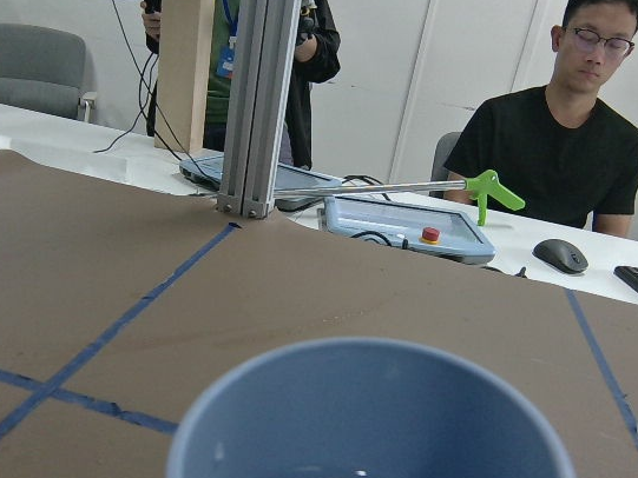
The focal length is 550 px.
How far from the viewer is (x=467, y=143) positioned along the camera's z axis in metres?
1.522

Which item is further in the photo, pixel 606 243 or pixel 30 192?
pixel 606 243

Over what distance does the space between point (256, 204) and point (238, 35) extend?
194 millimetres

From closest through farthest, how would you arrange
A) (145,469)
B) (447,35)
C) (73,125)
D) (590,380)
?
(145,469), (590,380), (73,125), (447,35)

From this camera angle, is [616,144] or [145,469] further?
[616,144]

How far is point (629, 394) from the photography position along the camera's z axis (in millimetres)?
454

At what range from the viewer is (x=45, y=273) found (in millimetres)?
470

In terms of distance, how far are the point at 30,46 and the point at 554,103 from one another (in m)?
2.310

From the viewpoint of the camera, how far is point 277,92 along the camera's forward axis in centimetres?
62.2

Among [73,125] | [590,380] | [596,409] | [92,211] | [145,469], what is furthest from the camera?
[73,125]

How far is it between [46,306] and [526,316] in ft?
1.476

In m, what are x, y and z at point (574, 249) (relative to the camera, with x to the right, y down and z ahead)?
(0.480, 0.019, 1.036)

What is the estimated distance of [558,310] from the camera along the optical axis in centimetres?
59.0

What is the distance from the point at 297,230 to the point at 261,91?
17.0 centimetres

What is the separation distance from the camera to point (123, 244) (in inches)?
21.83

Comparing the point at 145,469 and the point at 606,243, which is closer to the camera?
the point at 145,469

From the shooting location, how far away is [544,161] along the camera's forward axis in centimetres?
144.2

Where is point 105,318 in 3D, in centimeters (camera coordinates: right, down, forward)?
(-16.7, 6.2, 42.2)

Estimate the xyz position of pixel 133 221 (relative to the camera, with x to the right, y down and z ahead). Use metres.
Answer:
(-0.209, -0.019, 0.613)

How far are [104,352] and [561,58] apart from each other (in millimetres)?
1381

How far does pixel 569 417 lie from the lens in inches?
16.13

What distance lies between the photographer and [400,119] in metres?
2.502

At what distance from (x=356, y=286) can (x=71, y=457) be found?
32.7 cm
